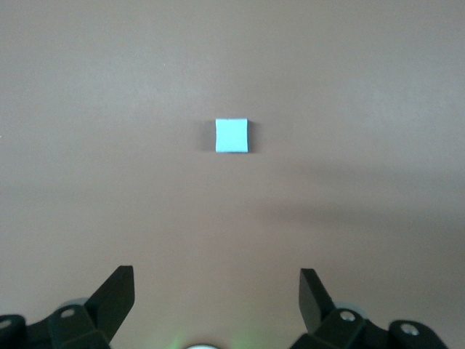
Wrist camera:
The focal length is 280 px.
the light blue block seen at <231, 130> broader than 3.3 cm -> Yep
